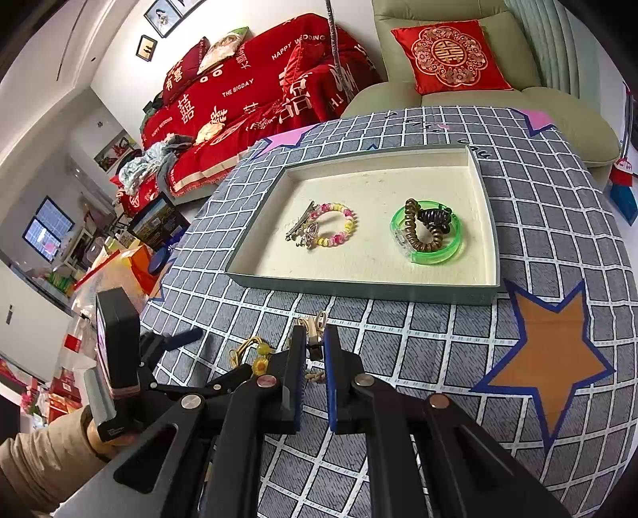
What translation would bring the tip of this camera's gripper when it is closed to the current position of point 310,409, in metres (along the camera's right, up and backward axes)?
(-0.003, -0.085, -0.063)

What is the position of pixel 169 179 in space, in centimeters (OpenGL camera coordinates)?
(-108.6, 70.2, -153.9)

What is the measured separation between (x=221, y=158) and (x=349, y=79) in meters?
0.822

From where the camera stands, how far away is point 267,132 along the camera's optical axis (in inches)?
39.69

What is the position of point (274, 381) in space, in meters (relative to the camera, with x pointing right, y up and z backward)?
(-0.013, -0.037, -0.077)

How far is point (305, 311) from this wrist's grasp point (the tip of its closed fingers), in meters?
0.121

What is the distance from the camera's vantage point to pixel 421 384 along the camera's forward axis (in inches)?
6.53

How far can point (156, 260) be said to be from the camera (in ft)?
2.061

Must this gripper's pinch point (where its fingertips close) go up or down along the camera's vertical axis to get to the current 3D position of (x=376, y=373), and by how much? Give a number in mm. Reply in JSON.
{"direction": "down", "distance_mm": 48}

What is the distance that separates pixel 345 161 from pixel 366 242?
0.151m

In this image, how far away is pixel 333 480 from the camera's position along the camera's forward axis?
146 millimetres

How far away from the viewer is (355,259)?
0.258 metres

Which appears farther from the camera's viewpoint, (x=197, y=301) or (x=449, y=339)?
(x=197, y=301)

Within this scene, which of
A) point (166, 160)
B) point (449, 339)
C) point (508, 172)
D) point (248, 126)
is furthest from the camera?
point (166, 160)

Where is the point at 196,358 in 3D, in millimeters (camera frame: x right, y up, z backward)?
(-150, -112, -280)

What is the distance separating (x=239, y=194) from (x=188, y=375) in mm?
362

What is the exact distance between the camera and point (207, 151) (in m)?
1.297

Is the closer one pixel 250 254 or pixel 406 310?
pixel 406 310

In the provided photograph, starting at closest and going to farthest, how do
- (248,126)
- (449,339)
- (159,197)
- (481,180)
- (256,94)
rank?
(449,339), (481,180), (159,197), (248,126), (256,94)

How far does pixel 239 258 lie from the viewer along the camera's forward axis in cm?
30.8

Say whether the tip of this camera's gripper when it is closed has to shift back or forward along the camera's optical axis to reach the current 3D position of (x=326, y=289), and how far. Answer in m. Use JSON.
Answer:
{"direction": "forward", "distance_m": 0.105}

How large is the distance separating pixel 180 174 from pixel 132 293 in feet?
3.924

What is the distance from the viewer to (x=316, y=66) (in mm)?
869

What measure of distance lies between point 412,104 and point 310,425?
889 mm

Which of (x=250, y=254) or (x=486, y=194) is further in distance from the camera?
(x=250, y=254)

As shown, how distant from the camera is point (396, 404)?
68 millimetres

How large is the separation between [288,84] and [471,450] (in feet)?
4.244
